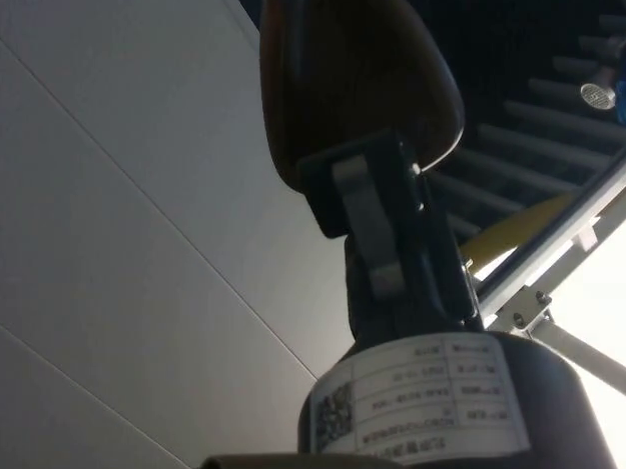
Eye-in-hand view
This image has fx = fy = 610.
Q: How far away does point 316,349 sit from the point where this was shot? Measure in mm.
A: 1484 mm.
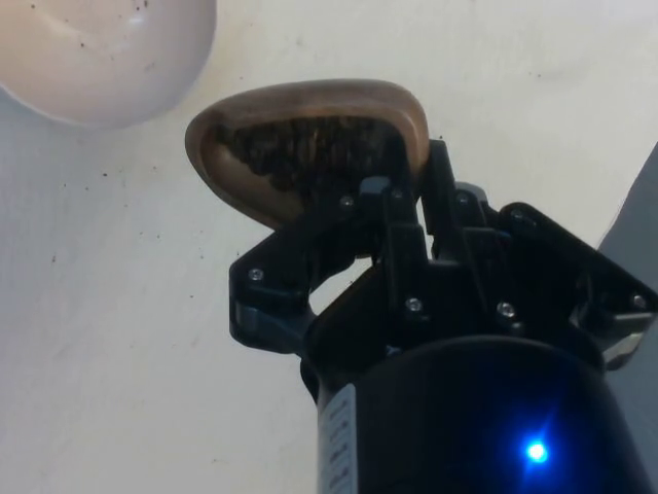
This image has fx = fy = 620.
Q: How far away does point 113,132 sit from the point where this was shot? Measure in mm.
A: 398 mm.
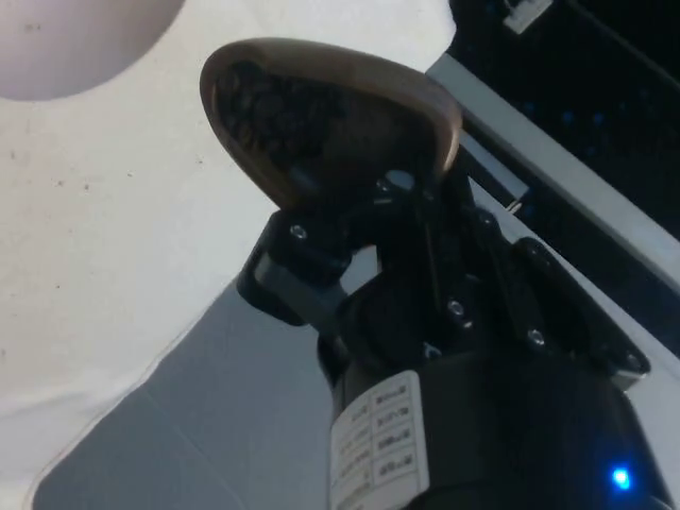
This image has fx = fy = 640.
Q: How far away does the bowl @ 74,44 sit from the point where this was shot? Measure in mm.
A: 312 mm.
